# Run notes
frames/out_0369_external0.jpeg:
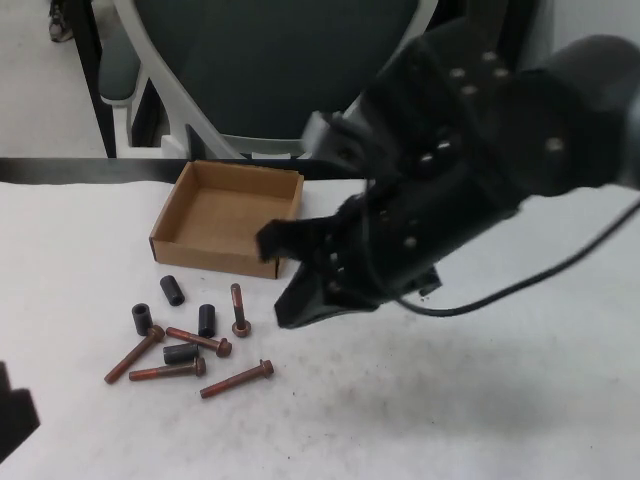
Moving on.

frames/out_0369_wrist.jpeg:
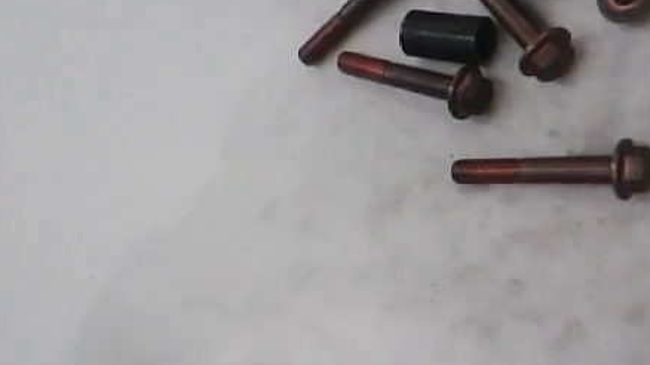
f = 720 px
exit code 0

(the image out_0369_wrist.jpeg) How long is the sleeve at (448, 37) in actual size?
~4 centimeters.
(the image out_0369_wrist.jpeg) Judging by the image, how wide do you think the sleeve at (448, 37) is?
~2 centimeters.
